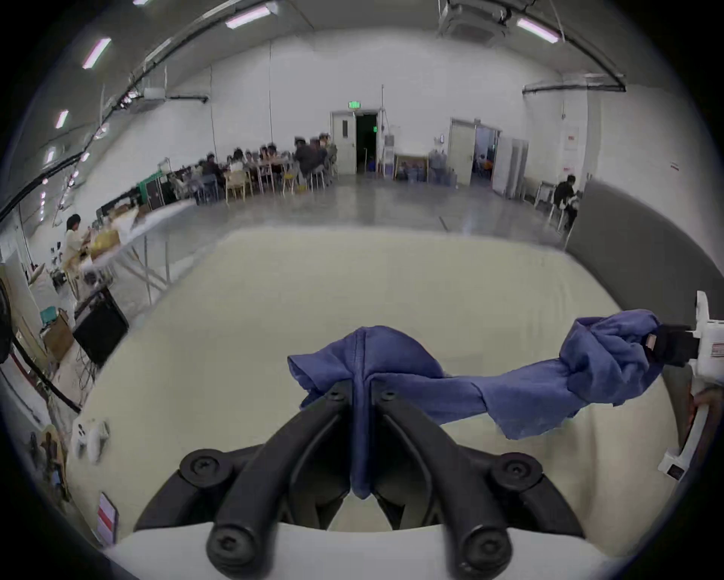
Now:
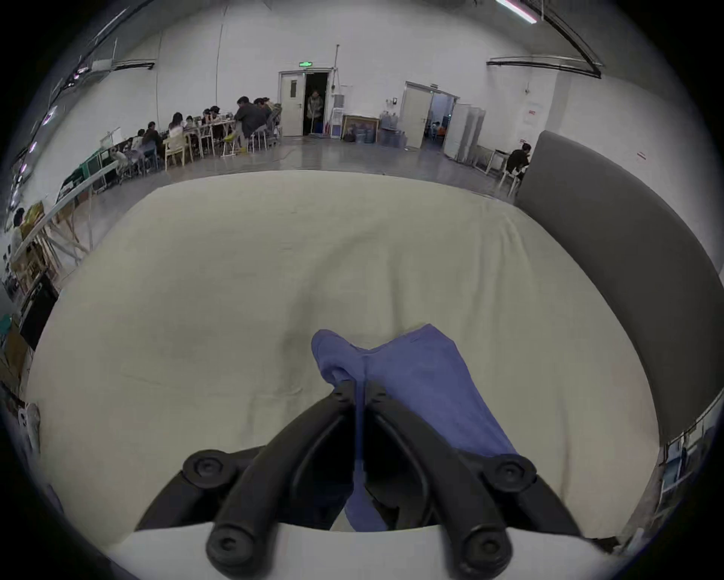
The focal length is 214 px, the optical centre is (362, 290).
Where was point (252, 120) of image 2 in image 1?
[310, 161]
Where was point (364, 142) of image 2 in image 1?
[416, 180]
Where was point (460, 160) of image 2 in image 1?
[509, 195]
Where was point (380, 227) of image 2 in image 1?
[459, 298]
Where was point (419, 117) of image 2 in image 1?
[466, 154]
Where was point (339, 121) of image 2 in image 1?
[391, 160]
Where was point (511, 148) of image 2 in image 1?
[557, 179]
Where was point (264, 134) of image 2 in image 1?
[322, 174]
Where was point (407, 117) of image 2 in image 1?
[454, 154]
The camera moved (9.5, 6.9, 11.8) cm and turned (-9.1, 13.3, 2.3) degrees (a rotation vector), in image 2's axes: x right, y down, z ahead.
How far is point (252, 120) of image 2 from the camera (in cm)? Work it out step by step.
Same point in image 1: (310, 161)
Lens distortion: too large to triangulate
Estimated depth: about 279.4 cm
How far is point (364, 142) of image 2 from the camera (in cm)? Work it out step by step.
Same point in image 1: (416, 180)
Lens distortion: too large to triangulate
Estimated depth: about 497.4 cm
